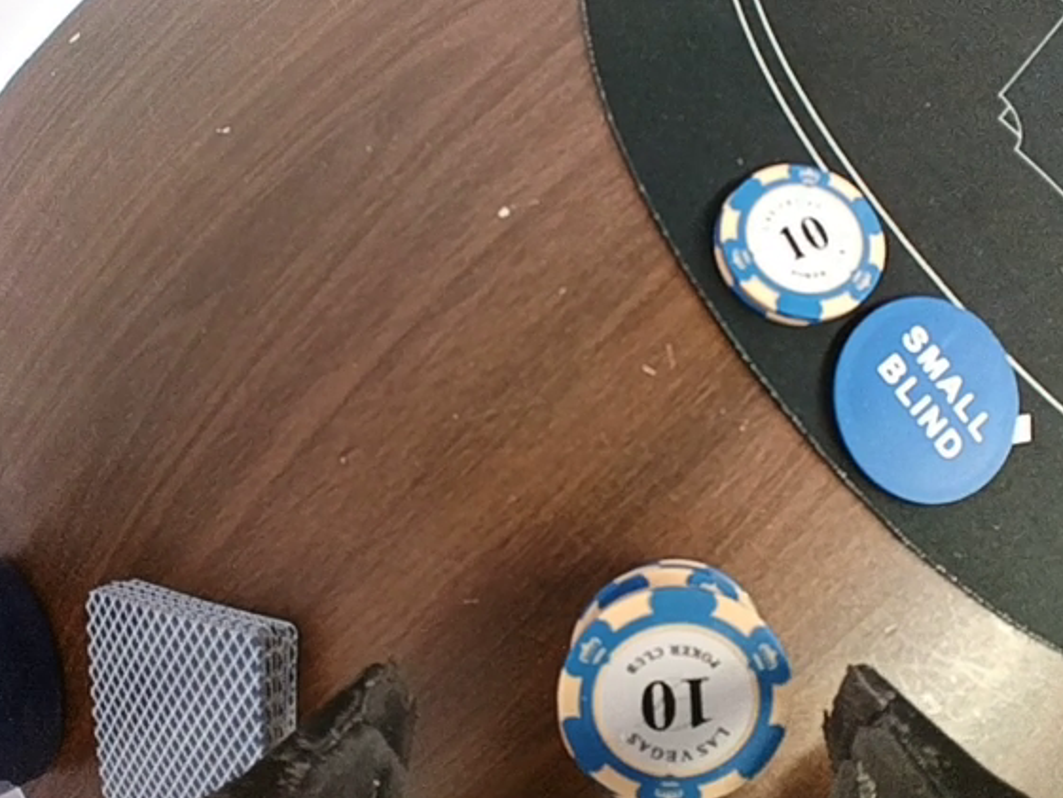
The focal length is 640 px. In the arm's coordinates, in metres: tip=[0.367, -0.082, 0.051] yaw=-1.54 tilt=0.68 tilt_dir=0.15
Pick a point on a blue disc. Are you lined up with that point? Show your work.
Blue disc: at (925, 380)
Going straight down, the gripper lands at: (621, 699)
Error right in the picture ≈ 0.068 m
Error up in the picture ≈ 0.061 m
Picture right, in the arm's axes = (cos(yaw), sin(yaw)) = (cos(-1.54), sin(-1.54)) = (0.031, -1.000)
Picture up, in the arm's axes = (-sin(yaw), cos(yaw)) = (1.000, 0.031)
Move = error right * picture right + error up * picture up = 0.068 * (0.031, -1.000) + 0.061 * (1.000, 0.031) = (0.063, -0.066) m
Target = tip + move = (0.367, -0.082) + (0.063, -0.066) = (0.430, -0.148) m
Length of the move = sqrt(0.063^2 + (-0.066)^2) = 0.091 m
Lined up (within 0.02 m)? 0.091 >= 0.02, so no
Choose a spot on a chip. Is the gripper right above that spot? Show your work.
Chip: at (798, 247)
Going straight down, the gripper lands at: (621, 699)
Error right in the picture ≈ 0.039 m
Error up in the picture ≈ 0.093 m
Picture right, in the arm's axes = (cos(yaw), sin(yaw)) = (cos(-1.54), sin(-1.54)) = (0.031, -1.000)
Picture up, in the arm's axes = (-sin(yaw), cos(yaw)) = (1.000, 0.031)
Move = error right * picture right + error up * picture up = 0.039 * (0.031, -1.000) + 0.093 * (1.000, 0.031) = (0.094, -0.036) m
Target = tip + move = (0.367, -0.082) + (0.094, -0.036) = (0.461, -0.118) m
Length of the move = sqrt(0.094^2 + (-0.036)^2) = 0.101 m
Lined up (within 0.02 m)? 0.101 >= 0.02, so no
